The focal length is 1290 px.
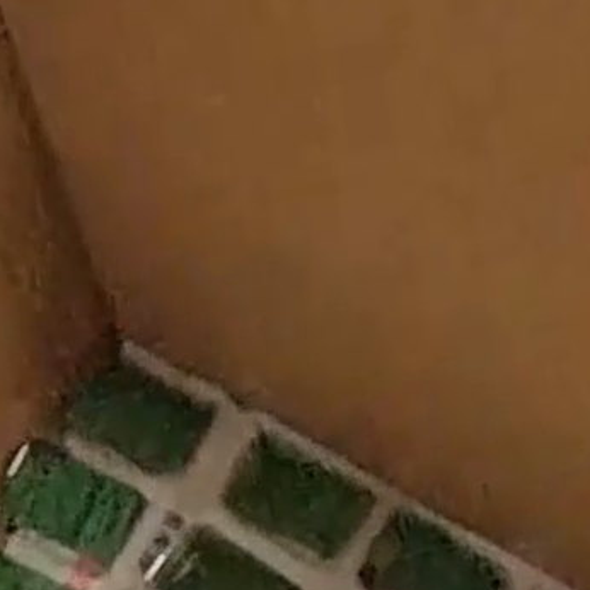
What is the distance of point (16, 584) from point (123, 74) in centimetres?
24.5

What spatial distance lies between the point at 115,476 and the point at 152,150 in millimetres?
163

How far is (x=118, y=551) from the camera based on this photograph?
0.605 m

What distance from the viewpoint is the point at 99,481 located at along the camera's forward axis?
610 millimetres

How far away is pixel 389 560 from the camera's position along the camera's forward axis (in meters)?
0.606

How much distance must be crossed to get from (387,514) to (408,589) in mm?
37

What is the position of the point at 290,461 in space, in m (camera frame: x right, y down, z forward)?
(-0.002, 0.080, 0.619)

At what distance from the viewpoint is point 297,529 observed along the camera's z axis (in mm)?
611

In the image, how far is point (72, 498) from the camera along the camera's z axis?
0.608 m

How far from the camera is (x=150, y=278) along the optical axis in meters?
0.611

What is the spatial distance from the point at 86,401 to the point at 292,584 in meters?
0.131

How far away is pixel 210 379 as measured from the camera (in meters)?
0.642

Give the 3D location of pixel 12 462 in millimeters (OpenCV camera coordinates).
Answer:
(-134, 80, 603)

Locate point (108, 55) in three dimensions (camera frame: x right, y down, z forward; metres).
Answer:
(-0.072, -0.092, 0.504)

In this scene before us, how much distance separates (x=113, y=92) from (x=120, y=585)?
0.757 feet

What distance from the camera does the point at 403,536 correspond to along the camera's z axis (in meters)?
0.612

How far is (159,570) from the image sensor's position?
604mm
